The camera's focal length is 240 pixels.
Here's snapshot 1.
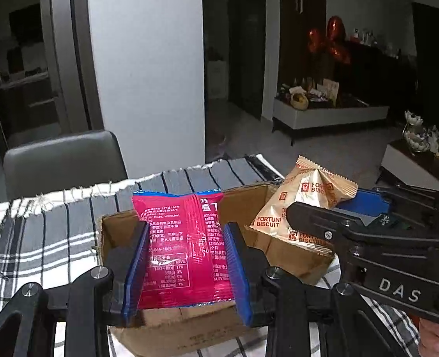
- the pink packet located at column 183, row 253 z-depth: 0.109 metres
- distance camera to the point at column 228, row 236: 0.109 metres
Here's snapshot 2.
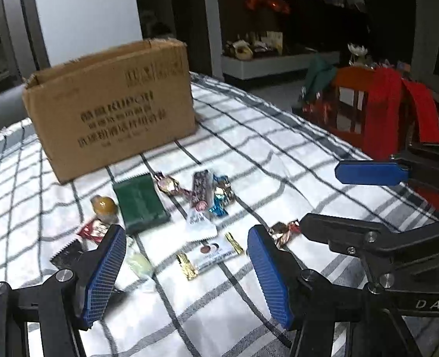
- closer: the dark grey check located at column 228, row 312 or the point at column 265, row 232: the point at column 265, row 232
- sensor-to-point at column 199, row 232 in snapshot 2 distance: 0.229 metres
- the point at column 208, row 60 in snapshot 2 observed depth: 2.739 metres
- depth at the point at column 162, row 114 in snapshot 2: 0.331 metres
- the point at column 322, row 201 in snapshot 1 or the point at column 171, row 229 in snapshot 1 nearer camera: the point at column 171, row 229 in snapshot 1
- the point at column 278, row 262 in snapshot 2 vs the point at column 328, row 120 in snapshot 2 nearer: the point at column 278, row 262 in snapshot 2
